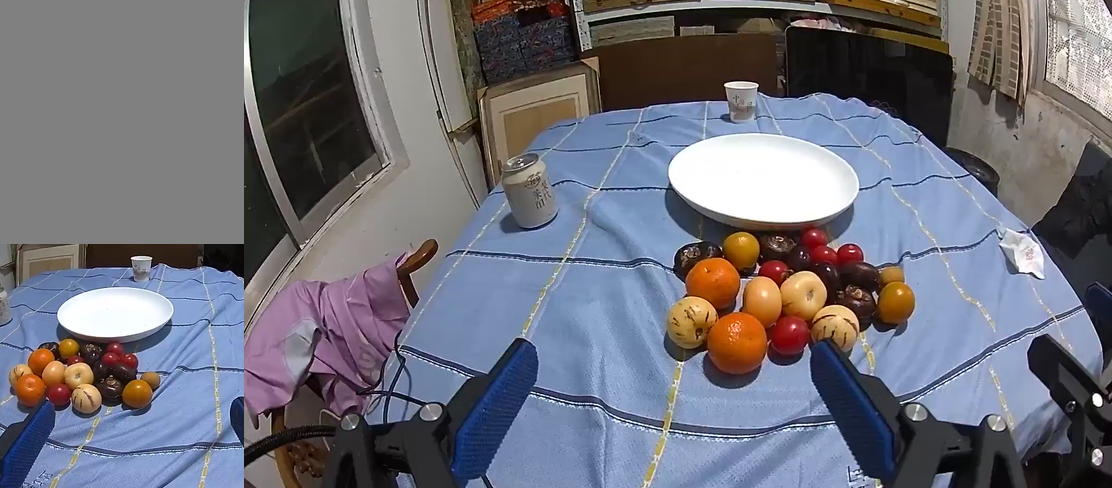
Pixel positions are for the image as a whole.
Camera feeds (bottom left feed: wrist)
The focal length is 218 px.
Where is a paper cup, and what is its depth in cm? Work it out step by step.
Pixel: (141, 268)
Endpoints: (141, 255), (142, 281)
Apparent span = sqrt((142 - 141)**2 + (281 - 255)**2) = 26 px
Actual span ~ 9.0 cm
Distance from the camera = focal length * actual span / apparent span = 218 * 9.0 / 26 = 75.5 cm
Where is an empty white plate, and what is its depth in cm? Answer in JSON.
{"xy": [115, 314], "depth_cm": 50.6}
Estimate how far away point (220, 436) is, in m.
0.220
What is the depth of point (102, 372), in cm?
30.9
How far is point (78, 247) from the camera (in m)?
1.472
